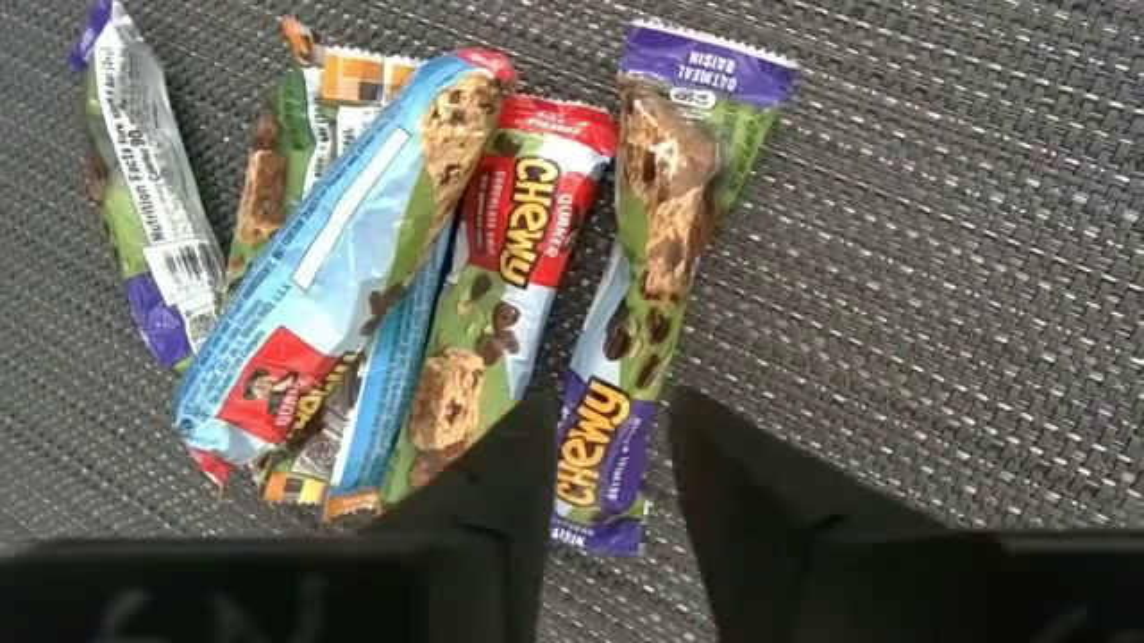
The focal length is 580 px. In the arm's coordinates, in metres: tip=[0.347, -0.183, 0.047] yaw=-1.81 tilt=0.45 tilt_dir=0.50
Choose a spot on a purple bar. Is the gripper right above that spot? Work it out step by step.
Purple bar: pixel (647, 268)
Spot straight below the gripper: (647, 397)
Offset right in the picture ≈ 0.000 m
Offset up in the picture ≈ 0.030 m
Picture right, in the arm's axes = (cos(yaw), sin(yaw)) = (cos(-1.81), sin(-1.81)) = (-0.237, -0.972)
Picture up, in the arm's axes = (-sin(yaw), cos(yaw)) = (0.972, -0.237)
Move = offset right × picture right + offset up × picture up = 0.000 × (-0.237, -0.972) + 0.030 × (0.972, -0.237) = (0.029, -0.007) m
New position = tip + move = (0.347, -0.183) + (0.029, -0.007) = (0.376, -0.190) m
Length of the move = √(0.029² + (-0.007)²) = 0.030 m
Lined up (within 0.02 m)? 0.030 ≥ 0.02, so no
